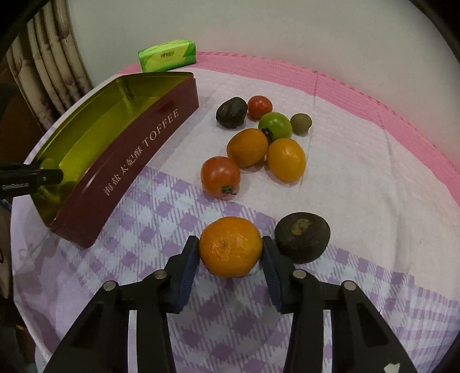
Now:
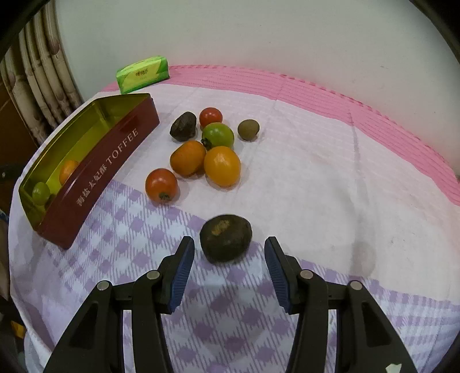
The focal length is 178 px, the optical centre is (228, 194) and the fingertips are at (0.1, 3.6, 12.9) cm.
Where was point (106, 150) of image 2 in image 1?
[141, 130]
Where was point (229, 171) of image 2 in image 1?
[296, 165]
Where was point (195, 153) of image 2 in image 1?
[261, 142]
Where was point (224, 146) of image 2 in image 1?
[288, 138]
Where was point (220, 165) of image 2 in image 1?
[288, 157]
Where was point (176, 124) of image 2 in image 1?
[223, 109]
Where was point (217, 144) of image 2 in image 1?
[279, 135]
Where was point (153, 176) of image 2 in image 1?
[212, 165]
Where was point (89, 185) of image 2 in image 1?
[120, 171]
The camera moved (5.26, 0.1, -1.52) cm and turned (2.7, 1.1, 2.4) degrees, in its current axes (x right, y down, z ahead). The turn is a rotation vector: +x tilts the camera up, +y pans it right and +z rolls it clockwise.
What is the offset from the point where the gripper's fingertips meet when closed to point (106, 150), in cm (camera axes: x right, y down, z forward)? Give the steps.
Same point in image 1: (141, 130)
Lens distortion: too large to triangulate
Estimated depth: about 16.1 cm
Right of the camera: about -13.8 cm
Down from the camera: about -5.0 cm
Offset = (right, down, depth) - fingertips = (-13.8, -5.0, 16.1) - (0.1, 3.6, 12.9) = (-13.9, -8.6, 3.2) cm
Between the fingers? no
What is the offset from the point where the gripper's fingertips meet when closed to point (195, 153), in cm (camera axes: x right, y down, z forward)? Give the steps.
Same point in image 1: (261, 142)
Lens distortion: small
Corrected for the turn = (261, 142) rotated by (-2.7, -1.1, -2.4) degrees = (255, 150)
Parallax in x = 255 - 195 = 60 px
Pixels from centre = 255 - 228 = 27 px
Depth = (focal length * move right - pixels from centre * move ahead) / parallax = (178 * 5.26 - 27 * (-1.52)) / 60 = (936.28 - (-41.04)) / 60 = 977.32 / 60 = 16.3 cm
Right of the camera: about -3.1 cm
Down from the camera: about -3.9 cm
Offset = (right, down, depth) - fingertips = (-3.1, -3.9, 16.3) - (0.1, 3.6, 12.9) = (-3.2, -7.5, 3.4) cm
Between the fingers? no
